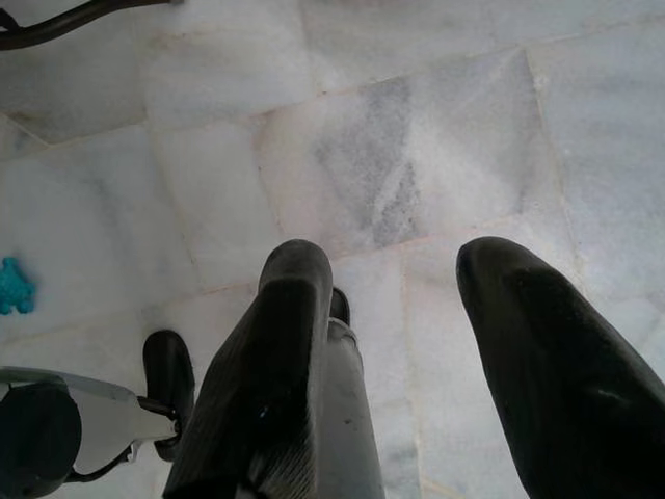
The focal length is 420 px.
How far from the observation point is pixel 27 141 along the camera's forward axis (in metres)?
0.67

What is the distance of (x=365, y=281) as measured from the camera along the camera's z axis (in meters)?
0.64

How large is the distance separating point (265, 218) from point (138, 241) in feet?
0.67

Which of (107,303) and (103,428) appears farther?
(107,303)

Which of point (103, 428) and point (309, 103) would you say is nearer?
point (103, 428)

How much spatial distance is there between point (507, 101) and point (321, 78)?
0.928 feet

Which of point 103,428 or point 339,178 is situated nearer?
point 103,428

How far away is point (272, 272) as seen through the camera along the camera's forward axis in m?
0.08

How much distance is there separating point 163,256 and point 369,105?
0.40 metres

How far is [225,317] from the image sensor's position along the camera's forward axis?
25.46 inches

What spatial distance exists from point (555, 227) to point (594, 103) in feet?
0.64

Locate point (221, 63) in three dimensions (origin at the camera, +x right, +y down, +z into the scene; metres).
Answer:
(-0.177, -0.283, 0.648)

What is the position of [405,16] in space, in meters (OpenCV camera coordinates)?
(0.107, -0.350, 0.633)

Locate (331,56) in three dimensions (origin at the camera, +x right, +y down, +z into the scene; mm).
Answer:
(-5, -290, 638)

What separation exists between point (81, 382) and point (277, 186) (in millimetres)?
375

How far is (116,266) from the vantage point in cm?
65.6

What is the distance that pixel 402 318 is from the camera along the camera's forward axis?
2.071 feet

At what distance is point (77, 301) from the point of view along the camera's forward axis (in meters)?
0.66

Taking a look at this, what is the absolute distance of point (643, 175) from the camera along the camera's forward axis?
617 mm

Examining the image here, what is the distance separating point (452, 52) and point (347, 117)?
0.19 m

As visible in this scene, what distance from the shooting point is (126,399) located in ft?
1.38
